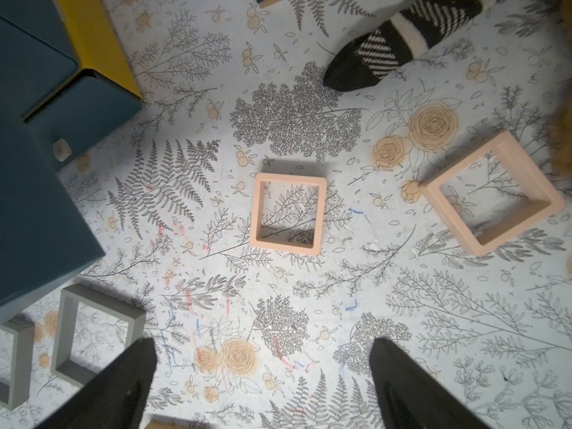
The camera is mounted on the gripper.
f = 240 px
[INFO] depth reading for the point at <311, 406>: 0.259 m
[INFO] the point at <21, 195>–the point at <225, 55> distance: 0.220 m
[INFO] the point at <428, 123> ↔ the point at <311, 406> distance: 0.287 m
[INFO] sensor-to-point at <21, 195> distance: 0.102 m
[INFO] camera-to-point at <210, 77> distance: 0.254 m
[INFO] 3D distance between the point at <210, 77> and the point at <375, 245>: 0.238 m
